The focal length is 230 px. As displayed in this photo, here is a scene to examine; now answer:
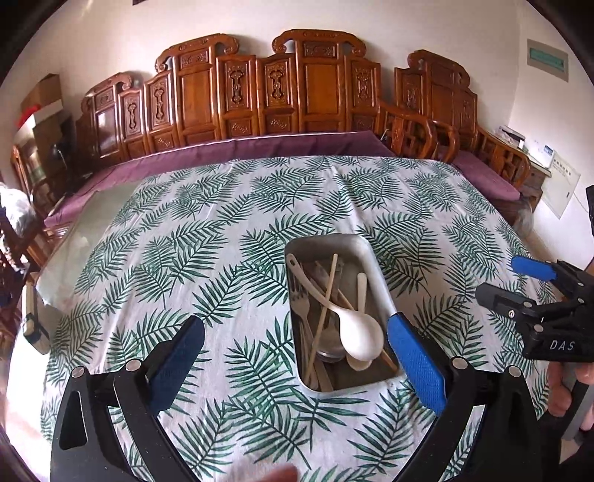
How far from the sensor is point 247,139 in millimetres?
1089

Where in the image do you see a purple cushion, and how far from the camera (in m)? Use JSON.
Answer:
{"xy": [223, 152], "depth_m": 0.973}

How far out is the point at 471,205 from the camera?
0.496m

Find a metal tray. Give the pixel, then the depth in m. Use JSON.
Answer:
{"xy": [366, 256], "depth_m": 0.326}

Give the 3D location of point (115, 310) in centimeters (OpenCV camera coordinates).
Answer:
(-31.0, 9.9, 29.2)

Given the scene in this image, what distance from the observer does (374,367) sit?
0.800 feet

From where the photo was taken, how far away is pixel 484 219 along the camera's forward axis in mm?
454

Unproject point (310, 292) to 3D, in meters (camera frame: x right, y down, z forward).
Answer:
(0.017, 0.052, 0.295)

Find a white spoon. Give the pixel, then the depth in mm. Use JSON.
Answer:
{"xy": [358, 332], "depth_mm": 232}

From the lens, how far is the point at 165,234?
418mm

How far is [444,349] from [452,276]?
0.474 ft

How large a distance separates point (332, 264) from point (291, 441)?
0.242 metres

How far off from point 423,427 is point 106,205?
0.900 m

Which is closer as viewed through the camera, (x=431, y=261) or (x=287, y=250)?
(x=287, y=250)

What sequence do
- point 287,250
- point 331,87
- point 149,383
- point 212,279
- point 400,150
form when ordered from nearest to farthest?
point 149,383 < point 287,250 < point 212,279 < point 400,150 < point 331,87

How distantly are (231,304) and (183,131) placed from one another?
1.240m

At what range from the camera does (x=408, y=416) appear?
0.195 metres

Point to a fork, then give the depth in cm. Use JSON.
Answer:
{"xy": [301, 302], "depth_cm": 28.9}

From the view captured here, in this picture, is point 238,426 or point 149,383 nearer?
point 149,383

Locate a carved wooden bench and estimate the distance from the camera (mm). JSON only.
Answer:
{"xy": [260, 96], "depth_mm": 1026}

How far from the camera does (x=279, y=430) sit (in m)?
0.194

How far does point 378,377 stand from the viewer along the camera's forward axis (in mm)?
234

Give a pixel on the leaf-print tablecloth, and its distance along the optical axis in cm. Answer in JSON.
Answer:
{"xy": [230, 223], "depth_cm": 43.5}
